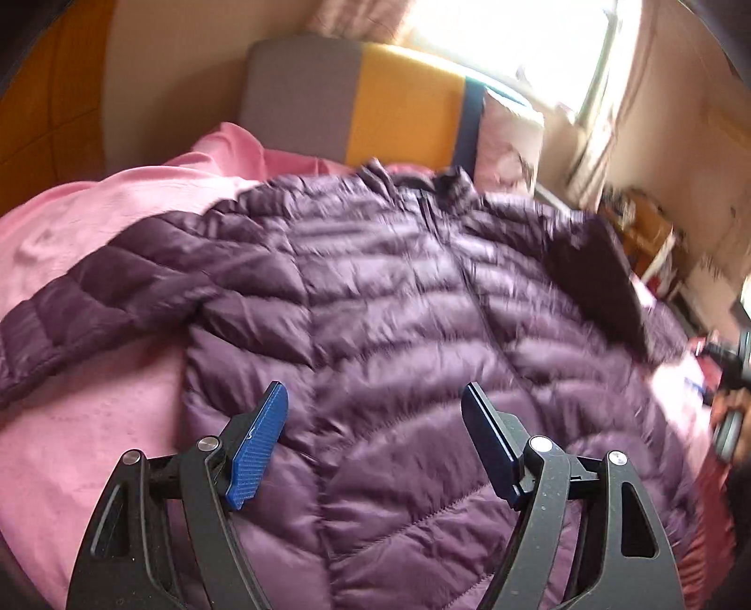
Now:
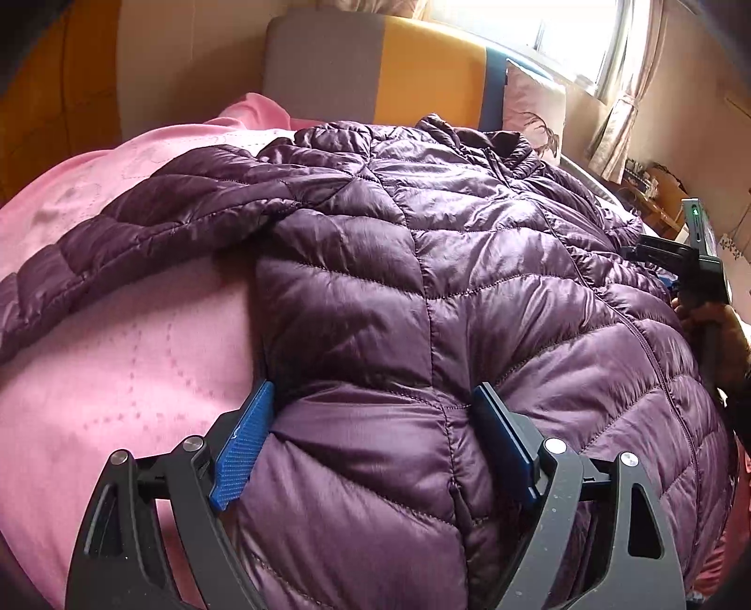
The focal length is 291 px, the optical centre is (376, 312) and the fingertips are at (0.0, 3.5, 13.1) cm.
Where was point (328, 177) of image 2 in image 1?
[245, 258]
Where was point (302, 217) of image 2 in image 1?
[220, 300]
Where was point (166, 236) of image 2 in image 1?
[117, 326]
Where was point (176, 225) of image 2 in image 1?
[124, 316]
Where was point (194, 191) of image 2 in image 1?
[138, 278]
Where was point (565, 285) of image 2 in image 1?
[464, 347]
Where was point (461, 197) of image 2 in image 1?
[372, 260]
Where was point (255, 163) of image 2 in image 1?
[190, 243]
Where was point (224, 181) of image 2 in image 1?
[161, 267]
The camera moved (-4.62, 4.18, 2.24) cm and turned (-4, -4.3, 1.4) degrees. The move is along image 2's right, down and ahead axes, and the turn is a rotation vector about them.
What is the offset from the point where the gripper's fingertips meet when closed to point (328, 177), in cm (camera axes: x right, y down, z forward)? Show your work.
Match in image 1: (245, 258)
Lens distortion: too large to triangulate
Depth by eye ≈ 17.0 cm
Right of the camera ≈ -3.0 cm
Down from the camera ≈ -8.6 cm
Offset = (right, down, depth) − fingertips = (-3.0, -8.6, 17.0) − (0.0, 3.5, 13.1) = (-3.0, -12.1, 3.9) cm
Would closing now pinch that exact spot? no
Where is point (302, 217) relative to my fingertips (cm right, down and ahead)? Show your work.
Match in image 1: (220, 300)
Lens distortion: too large to triangulate
Depth by eye ≈ 14.9 cm
Right of the camera ≈ -4.0 cm
Down from the camera ≈ -5.1 cm
Offset = (right, down, depth) − fingertips = (-4.0, -5.1, 14.9) − (0.0, 3.5, 13.1) = (-4.0, -8.6, 1.8) cm
Would closing now pinch that exact spot? no
